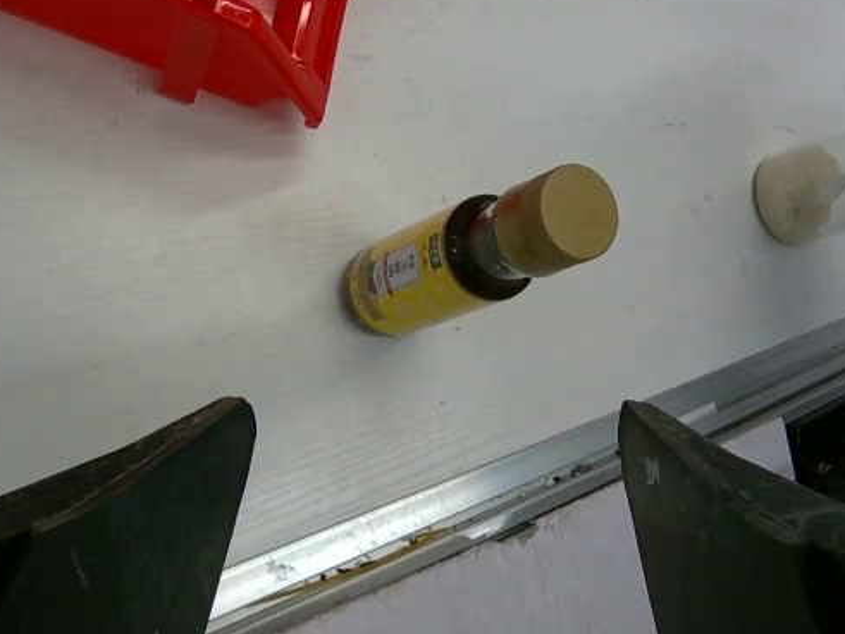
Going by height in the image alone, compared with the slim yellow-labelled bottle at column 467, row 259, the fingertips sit lower.
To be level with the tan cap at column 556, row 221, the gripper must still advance 6.1 centimetres.
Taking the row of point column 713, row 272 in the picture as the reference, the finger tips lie below it.
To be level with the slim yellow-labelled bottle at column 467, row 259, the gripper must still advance 7.8 centimetres.
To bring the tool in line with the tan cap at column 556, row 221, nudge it right.
